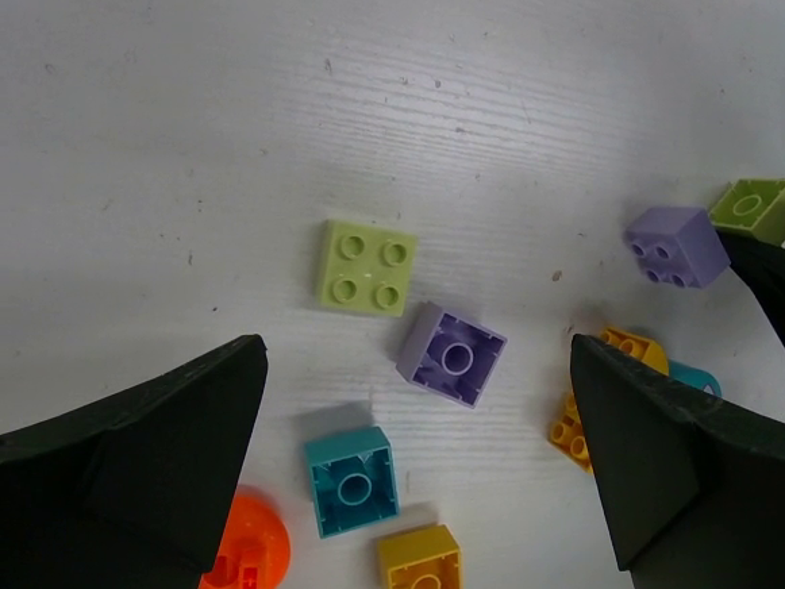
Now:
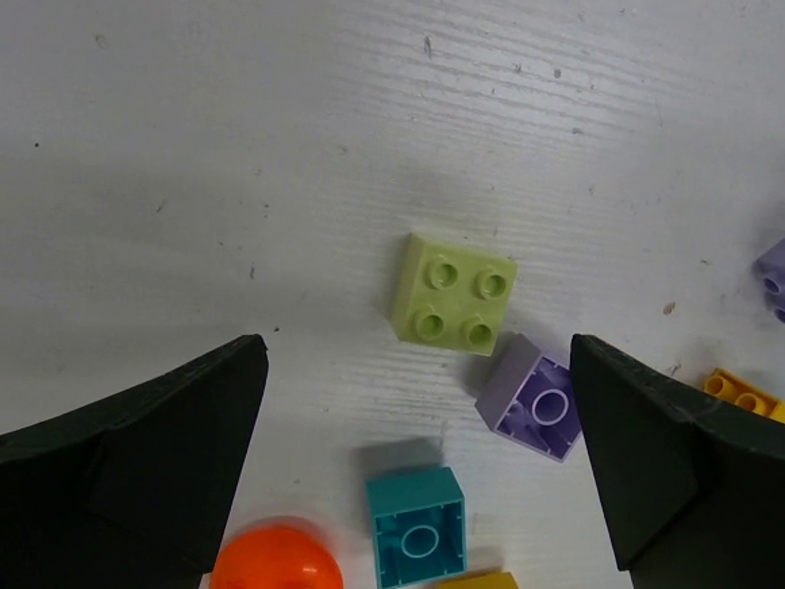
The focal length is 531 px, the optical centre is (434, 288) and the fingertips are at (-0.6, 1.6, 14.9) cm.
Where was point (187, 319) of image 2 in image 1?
[134, 303]
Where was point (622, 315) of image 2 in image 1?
[516, 283]
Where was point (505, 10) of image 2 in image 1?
[390, 35]
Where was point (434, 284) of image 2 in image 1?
[346, 255]
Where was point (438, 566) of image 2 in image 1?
[373, 512]
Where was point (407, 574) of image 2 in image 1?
[346, 521]
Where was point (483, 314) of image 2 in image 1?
[390, 279]
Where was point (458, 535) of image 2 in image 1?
[388, 481]
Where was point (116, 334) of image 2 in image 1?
[70, 319]
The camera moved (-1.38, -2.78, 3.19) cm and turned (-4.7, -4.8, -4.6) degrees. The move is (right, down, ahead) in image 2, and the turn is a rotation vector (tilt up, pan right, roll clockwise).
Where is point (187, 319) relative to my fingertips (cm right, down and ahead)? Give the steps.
Match in image 1: (134, 303)
Lens distortion: small
Corrected for the turn = (134, 303) rotated by (4.7, 4.8, 4.6) degrees = (191, 238)
Disparity in y = 238 − 319 = -81 px
Pixels from centre = 238 − 288 = -50 px
Depth = (focal length × move down − pixels from centre × move ahead) / disparity = (531 × (-2.78) − (-50) × 3.19) / (-81) = (-1476.18 − (-159.5)) / (-81) = -1316.68 / (-81) = 16.3 cm
Right of the camera = (x − centre x) × depth / focal length = (187 − 434) × 16.3 / 531 = -7.6 cm
Down from the camera = (y − centre y) × depth / focal length = (319 − 288) × 16.3 / 531 = 1.0 cm
Offset = (right, down, depth) − fingertips = (-7.6, 1.0, 16.3) − (-0.6, 1.6, 14.9) = (-7.0, -0.6, 1.4) cm
Between the fingers? no
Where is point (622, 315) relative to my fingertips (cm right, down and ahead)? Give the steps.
Match in image 1: (516, 283)
Lens distortion: small
Corrected for the turn = (516, 283) rotated by (4.7, 4.8, 4.6) degrees = (565, 247)
Disparity in y = 247 − 315 = -68 px
Pixels from centre = 247 − 288 = -41 px
Depth = (focal length × move down − pixels from centre × move ahead) / disparity = (531 × (-2.78) − (-41) × 3.19) / (-68) = (-1476.18 − (-130.79)) / (-68) = -1345.39 / (-68) = 19.8 cm
Right of the camera = (x − centre x) × depth / focal length = (622 − 434) × 19.8 / 531 = 7.0 cm
Down from the camera = (y − centre y) × depth / focal length = (315 − 288) × 19.8 / 531 = 1.0 cm
Offset = (right, down, depth) − fingertips = (7.0, 1.0, 19.8) − (-0.6, 1.6, 14.9) = (7.6, -0.6, 4.9) cm
Between the fingers? no
